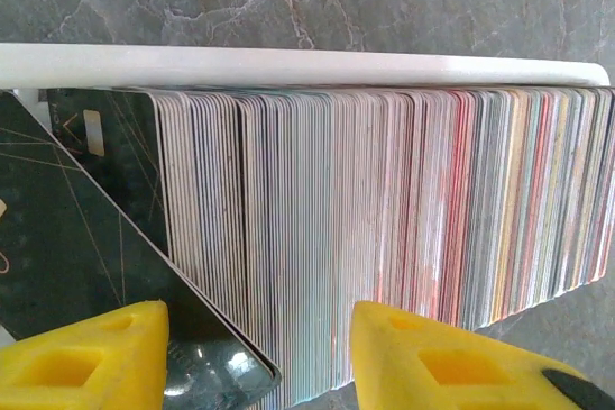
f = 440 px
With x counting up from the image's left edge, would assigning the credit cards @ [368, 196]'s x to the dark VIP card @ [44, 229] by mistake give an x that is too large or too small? too large
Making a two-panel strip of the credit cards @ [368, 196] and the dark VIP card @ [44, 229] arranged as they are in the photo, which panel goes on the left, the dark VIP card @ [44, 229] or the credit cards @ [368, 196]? the dark VIP card
